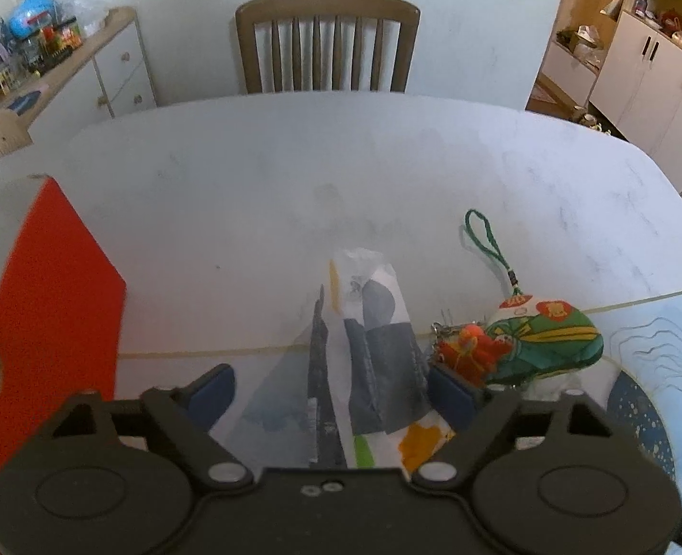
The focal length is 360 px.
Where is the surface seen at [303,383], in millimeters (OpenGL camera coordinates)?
(-22, -61, -199)

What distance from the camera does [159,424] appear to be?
0.07 metres

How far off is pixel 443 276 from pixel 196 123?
0.30 meters

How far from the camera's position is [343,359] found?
12.3 cm

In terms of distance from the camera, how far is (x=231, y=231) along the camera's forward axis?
258mm

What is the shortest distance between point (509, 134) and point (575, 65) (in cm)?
257.5

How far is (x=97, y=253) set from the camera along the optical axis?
18.4 centimetres

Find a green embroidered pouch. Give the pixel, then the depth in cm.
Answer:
(542, 343), 17.0 cm

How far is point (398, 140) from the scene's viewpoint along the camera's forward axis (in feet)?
1.08

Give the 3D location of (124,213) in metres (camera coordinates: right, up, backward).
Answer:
(-0.187, 0.056, -0.266)

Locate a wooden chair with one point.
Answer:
(336, 51)

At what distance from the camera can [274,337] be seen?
0.21 m

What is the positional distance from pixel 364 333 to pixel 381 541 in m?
0.09

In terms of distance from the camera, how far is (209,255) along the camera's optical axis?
24.5cm

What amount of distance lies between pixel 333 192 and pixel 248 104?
0.579 ft

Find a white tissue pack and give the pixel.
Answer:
(370, 338)

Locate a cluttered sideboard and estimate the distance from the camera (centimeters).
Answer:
(78,65), 46.2 centimeters

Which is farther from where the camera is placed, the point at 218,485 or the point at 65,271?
the point at 65,271

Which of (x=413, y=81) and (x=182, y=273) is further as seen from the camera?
(x=413, y=81)

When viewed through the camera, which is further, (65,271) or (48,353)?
(65,271)

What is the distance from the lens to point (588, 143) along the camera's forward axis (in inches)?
15.07
